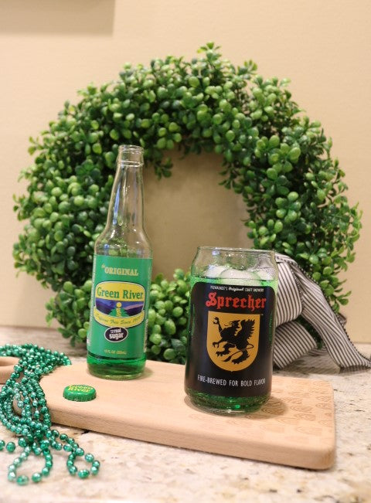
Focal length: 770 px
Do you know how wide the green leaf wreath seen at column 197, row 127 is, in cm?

37.4 centimeters wide.

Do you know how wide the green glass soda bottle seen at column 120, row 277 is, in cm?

5.4 centimeters wide.

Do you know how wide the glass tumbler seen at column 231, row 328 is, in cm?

7.1 centimeters wide.

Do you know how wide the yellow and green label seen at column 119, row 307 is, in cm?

5.5 centimeters wide.

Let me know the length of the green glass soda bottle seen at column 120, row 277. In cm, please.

About 22.5 centimeters, I think.

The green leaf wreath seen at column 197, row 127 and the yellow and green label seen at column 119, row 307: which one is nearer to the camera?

I'd say the yellow and green label.

